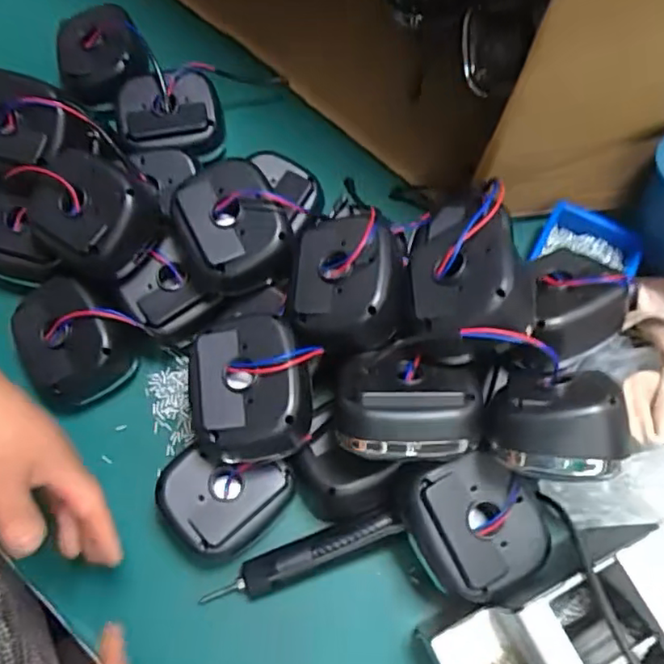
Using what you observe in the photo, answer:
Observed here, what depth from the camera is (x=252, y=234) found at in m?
0.53

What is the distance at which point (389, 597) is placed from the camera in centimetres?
54.2

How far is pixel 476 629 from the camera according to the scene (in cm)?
45.3

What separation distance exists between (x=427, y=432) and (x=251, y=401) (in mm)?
139

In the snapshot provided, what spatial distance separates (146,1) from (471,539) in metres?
0.89

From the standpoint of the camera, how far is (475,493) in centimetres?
46.5

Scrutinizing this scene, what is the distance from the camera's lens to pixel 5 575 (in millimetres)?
536

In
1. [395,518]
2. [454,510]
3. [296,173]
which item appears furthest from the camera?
[296,173]

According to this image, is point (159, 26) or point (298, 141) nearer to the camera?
point (298, 141)

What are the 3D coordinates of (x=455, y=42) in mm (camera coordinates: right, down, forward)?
(152, -354, 725)

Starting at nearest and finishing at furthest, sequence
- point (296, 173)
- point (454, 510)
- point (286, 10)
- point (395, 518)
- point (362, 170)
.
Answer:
1. point (454, 510)
2. point (395, 518)
3. point (296, 173)
4. point (362, 170)
5. point (286, 10)

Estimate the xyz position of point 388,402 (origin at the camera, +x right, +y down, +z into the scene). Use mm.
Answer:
(43, 53, 444)

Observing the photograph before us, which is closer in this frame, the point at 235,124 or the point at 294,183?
the point at 294,183

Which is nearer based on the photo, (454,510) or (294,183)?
(454,510)

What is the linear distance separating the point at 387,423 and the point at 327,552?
16.1 centimetres

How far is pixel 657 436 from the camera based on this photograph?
489 mm

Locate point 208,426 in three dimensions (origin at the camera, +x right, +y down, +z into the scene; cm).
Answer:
(-9.6, 7.3, 46.2)

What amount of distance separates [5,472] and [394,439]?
0.870 ft

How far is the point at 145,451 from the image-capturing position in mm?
592

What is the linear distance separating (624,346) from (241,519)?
14.55 inches

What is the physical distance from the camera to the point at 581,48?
1.474 ft

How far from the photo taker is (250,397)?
0.47 meters

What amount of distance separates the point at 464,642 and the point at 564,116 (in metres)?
0.45
